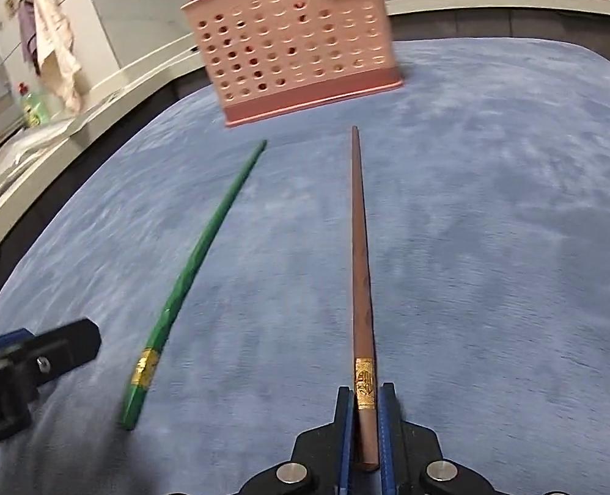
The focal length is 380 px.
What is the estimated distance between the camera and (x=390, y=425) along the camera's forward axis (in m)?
0.087

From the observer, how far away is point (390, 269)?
164 millimetres

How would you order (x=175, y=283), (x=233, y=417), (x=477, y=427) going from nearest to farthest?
1. (x=477, y=427)
2. (x=233, y=417)
3. (x=175, y=283)

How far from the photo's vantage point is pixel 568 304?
12.0cm

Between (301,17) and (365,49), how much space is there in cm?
6.8

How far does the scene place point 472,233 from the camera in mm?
164

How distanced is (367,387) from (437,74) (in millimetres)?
344

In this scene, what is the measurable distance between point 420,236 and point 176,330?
0.127 metres

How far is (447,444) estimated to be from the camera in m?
0.100

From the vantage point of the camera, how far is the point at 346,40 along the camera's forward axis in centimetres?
31.5

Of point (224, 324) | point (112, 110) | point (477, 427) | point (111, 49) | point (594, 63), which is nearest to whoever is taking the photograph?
point (477, 427)

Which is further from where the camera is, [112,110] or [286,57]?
[112,110]

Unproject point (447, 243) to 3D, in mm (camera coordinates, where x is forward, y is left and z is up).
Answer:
(164, -64, 3)

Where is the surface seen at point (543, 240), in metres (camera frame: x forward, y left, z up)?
(0.147, -0.107, 0.007)

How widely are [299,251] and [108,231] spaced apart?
0.663ft

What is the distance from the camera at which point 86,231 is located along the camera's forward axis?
32.5 centimetres

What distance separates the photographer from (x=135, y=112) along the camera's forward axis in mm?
757

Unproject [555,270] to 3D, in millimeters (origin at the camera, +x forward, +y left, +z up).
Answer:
(133, -104, -7)

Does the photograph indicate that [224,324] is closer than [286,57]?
Yes

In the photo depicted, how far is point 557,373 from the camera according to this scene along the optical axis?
0.336 ft

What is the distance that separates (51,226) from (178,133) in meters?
0.197

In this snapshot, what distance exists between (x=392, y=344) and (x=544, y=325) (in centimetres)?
5.9
